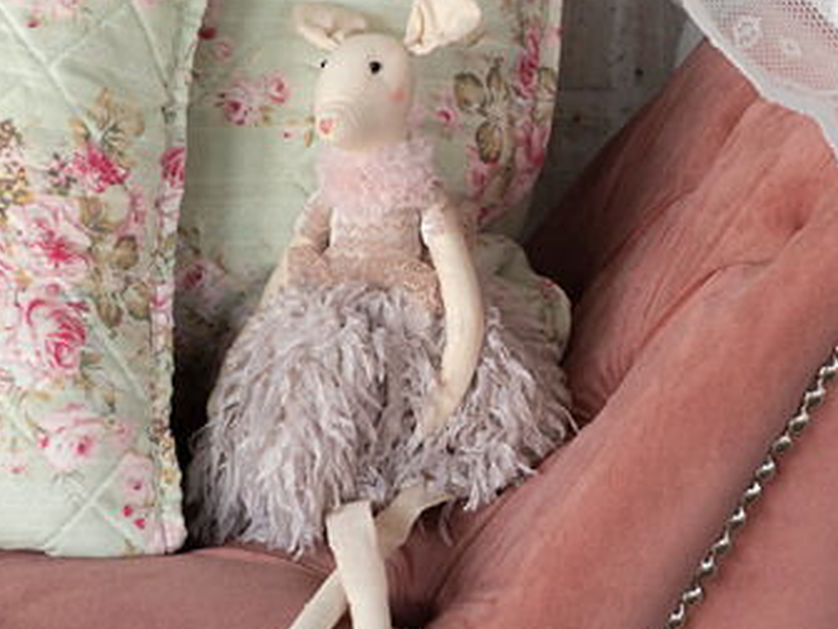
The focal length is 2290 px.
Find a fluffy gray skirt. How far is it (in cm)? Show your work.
Position in the image: (365, 410)
Edges: (195, 455), (554, 365)
Span in the image = √((554 - 195)² + (455 - 365)²) = 370 px
Physical span ≈ 18.0 cm
Depth = focal length · physical span / span in the image = 2290 · 18.0 / 370 = 111.4 cm
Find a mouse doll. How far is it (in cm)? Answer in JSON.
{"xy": [367, 370], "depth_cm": 110.4}
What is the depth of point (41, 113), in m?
1.111
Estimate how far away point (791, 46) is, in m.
0.941
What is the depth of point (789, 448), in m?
0.967
